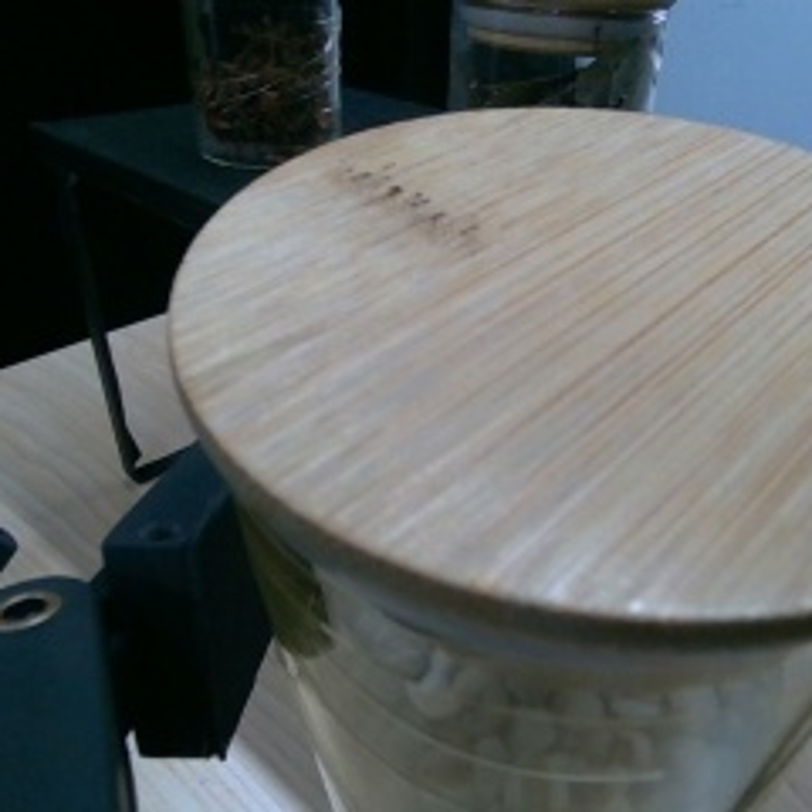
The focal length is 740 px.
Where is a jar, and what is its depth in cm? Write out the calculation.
Pixel: (262, 42)
Opposite edges: (191, 84), (336, 84)
Apparent size = 336 - 191 = 145 px
Real size ~ 6.1 cm
Depth = focal length * real size / apparent size = 740 * 6.1 / 145 = 31.1 cm
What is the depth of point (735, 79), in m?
1.622
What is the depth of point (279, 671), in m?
0.357
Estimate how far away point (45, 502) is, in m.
0.448
